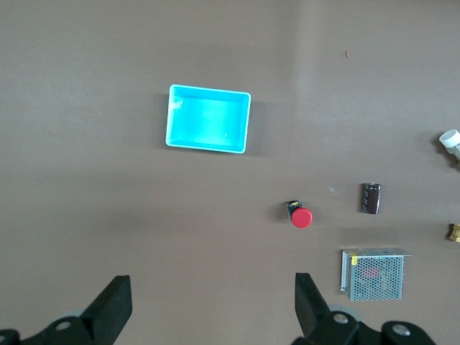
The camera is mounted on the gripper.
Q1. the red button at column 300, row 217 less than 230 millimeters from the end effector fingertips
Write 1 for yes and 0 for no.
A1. 0

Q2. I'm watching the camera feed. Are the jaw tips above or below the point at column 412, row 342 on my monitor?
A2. above

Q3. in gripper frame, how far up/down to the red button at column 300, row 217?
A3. 46 millimeters down

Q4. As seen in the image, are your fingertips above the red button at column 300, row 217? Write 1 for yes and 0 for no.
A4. 0

